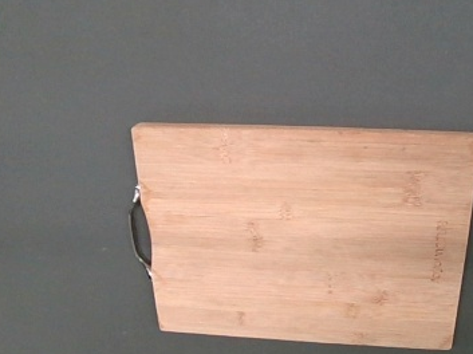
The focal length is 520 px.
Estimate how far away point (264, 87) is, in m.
0.483
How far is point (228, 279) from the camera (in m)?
0.558
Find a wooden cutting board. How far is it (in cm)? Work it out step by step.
Position in the image: (294, 233)
Edges: (149, 225), (466, 241)
Apparent size = √((466 − 149)² + (241 − 225)²) = 317 px
Physical size ≈ 32.4 cm
Distance from the camera = focal length × physical size / apparent size = 520 × 32.4 / 317 = 53.1 cm
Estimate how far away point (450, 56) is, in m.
0.457
